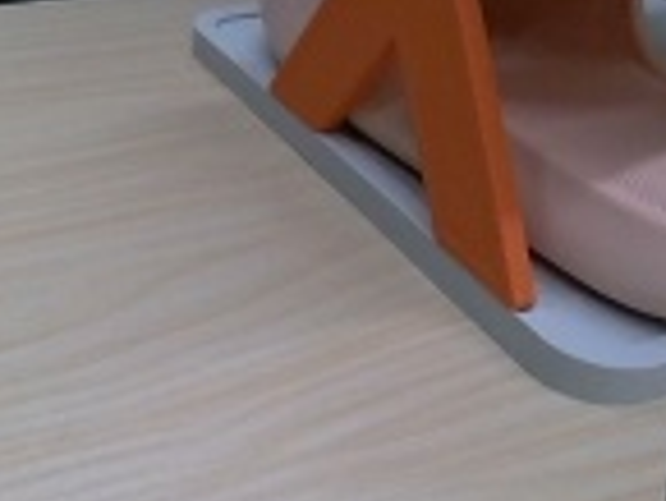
Question: I'd like to know the distance between the surface at (355, 190) and the surface at (107, 314). Measure in cm.
Answer: Roughly 9.8 centimetres.

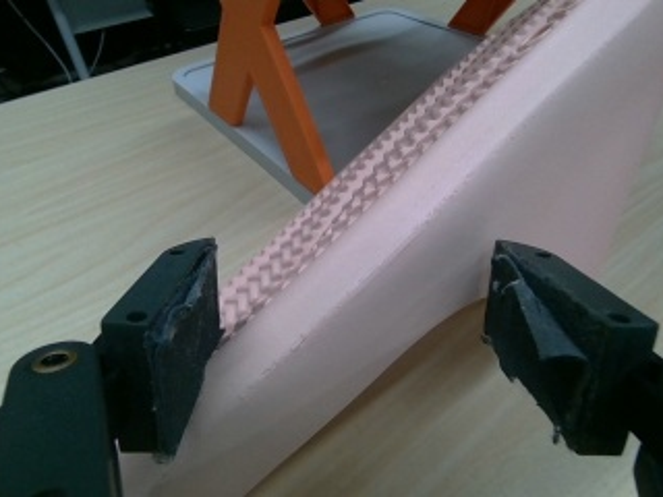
Question: I'd like to know the distance between the surface at (216, 199) and the surface at (67, 272). Measure in cm.
Answer: Roughly 8.5 centimetres.

